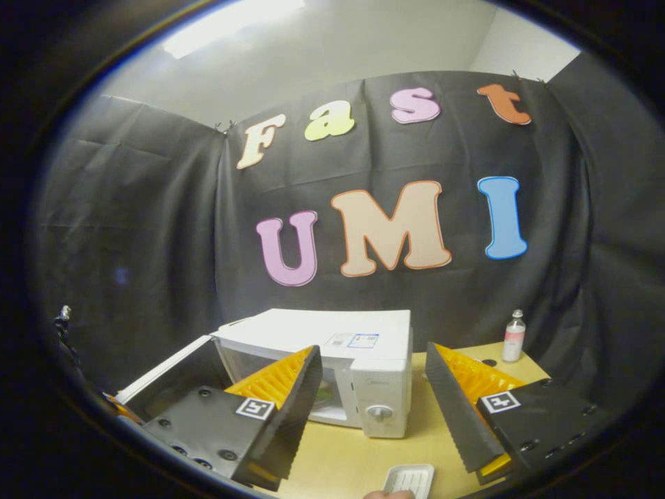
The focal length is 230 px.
Q1. The bottle seen at 514,337 is how far from the camera (cm)? Reply in plain English.
A1. The depth of the bottle seen at 514,337 is 43.4 centimeters.

Q2. Which one is farther, camera-wise: the surface at 244,201 or the food seen at 329,396? Reply in plain English.
A2. From the camera's viewpoint, the farther of the surface at 244,201 and the food seen at 329,396 is the surface at 244,201.

Q3. Which is closer: the microwave seen at 347,346, the surface at 335,130? Reply in plain English.
A3. Measured from the camera, the closer of the microwave seen at 347,346 and the surface at 335,130 is the microwave seen at 347,346.

Q4. Can you tell how far the surface at 445,91 is from the camera (cm)? Reply in plain English.
A4. The surface at 445,91 is at a depth of 72.1 centimeters.

Q5. What's the z-distance of the surface at 296,179 from the camera (cm)? Reply in plain English.
A5. The camera is separated from the surface at 296,179 by 92.5 centimeters.

Q6. How far is the surface at 487,146 from where the picture was taken (cm)? Reply in plain English.
A6. The surface at 487,146 appears at a camera distance of 63.1 centimeters.

Q7. How far would I have to move to get from the microwave seen at 347,346 to the bottle seen at 514,337 in a straight line (cm)? Reply in plain English.
A7. The vector from the microwave seen at 347,346 to the bottle seen at 514,337 has a length of 49.8 centimeters.

Q8. Need depth of the surface at 529,251 from the camera. I need it in cm. Reply in plain English.
A8. In this image, the depth of the surface at 529,251 is roughly 56.1 centimeters.

